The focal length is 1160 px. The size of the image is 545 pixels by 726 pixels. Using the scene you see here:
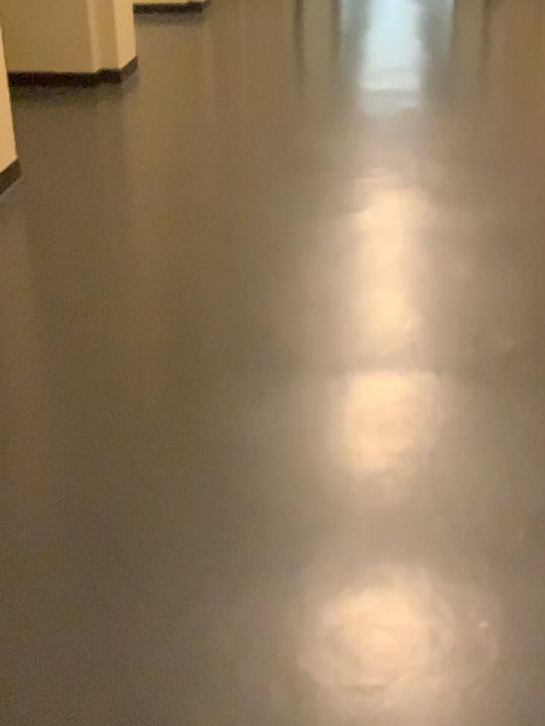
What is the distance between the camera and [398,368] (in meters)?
3.33

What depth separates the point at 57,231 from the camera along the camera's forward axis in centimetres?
455

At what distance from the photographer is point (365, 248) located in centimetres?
428

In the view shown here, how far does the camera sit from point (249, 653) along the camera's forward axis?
220 cm

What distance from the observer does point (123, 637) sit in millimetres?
2256

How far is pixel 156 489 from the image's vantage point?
2.76m

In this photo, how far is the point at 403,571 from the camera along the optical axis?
243cm

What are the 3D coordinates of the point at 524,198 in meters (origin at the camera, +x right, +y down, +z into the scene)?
(1.05, -0.68, 4.77)

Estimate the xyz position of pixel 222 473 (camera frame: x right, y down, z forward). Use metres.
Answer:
(-0.12, 0.27, 2.82)

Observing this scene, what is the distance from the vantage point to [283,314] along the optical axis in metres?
3.73

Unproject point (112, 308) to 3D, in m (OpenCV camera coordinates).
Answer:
(-0.52, -0.18, 3.81)

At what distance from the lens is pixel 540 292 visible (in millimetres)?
3838
